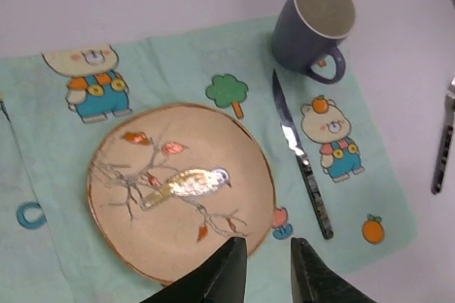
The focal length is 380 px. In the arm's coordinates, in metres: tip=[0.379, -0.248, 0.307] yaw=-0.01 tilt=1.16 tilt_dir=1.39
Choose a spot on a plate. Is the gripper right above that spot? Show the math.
Plate: at (181, 192)
Spot straight below the gripper: (177, 277)
Gap right in the picture ≈ -0.002 m
Gap up in the picture ≈ 0.092 m
Picture right, in the arm's axes = (cos(yaw), sin(yaw)) = (cos(-0.01), sin(-0.01)) = (1.000, -0.010)
Picture up, in the arm's axes = (-sin(yaw), cos(yaw)) = (0.010, 1.000)
Move = gap right × picture right + gap up × picture up = -0.002 × (1.000, -0.010) + 0.092 × (0.010, 1.000) = (-0.001, 0.092) m
New position = tip + move = (0.379, -0.248) + (-0.001, 0.092) = (0.378, -0.156) m
Distance to move = √((-0.001)² + 0.092²) = 0.092 m
Lined up (within 0.02 m)? 0.092 ≥ 0.02, so no
